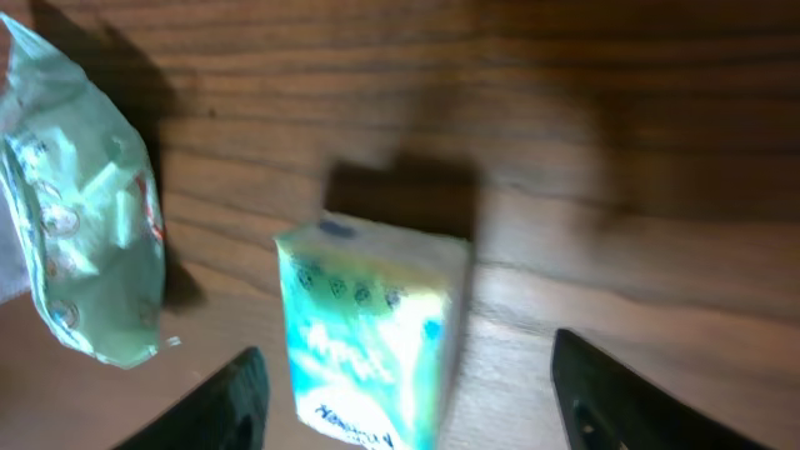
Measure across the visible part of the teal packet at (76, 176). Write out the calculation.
Actual span ≈ 12.0 cm
Edge pixels: (38, 35), (128, 366)
Span in pixels = √((128 - 38)² + (366 - 35)²) = 343 px
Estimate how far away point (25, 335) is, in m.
0.238
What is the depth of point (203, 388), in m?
0.073
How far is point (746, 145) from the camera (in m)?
0.092
